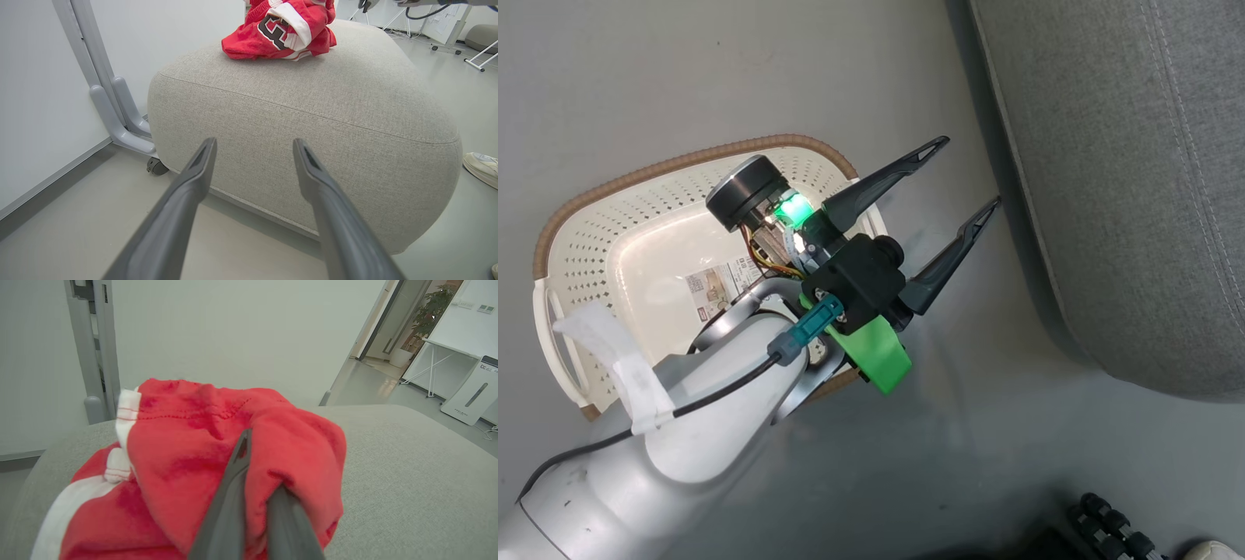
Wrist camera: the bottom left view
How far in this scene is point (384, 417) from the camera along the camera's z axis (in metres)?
0.517

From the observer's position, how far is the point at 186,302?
47.4 cm

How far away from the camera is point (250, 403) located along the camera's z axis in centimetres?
12.2

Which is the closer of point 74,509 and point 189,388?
point 74,509

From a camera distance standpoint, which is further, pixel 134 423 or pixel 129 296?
pixel 129 296

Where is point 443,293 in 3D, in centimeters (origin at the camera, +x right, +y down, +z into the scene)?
(313.1, -204.8, 283.0)

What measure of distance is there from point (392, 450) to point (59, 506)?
48.0 centimetres

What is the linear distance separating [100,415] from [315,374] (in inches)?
32.80

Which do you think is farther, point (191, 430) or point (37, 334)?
point (37, 334)

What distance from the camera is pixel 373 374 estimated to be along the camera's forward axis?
9.411 feet

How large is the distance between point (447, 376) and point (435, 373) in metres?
0.131

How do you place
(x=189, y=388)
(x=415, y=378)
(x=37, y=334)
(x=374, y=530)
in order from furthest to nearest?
(x=415, y=378) → (x=37, y=334) → (x=374, y=530) → (x=189, y=388)

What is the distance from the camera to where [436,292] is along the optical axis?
2908 mm

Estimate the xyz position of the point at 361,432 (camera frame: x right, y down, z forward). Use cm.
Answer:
(24.6, 2.5, 40.9)

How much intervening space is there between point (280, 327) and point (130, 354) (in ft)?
1.533

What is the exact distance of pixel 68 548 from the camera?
75 millimetres

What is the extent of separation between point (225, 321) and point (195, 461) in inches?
21.62

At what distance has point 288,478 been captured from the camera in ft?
0.218

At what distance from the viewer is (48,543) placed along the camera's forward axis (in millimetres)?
81

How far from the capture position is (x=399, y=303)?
3035 millimetres

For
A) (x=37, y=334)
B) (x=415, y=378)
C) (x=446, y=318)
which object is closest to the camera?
(x=37, y=334)

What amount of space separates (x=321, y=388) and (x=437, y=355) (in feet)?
8.486

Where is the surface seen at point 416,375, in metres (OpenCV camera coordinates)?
(2.365, -0.639, 2.604)
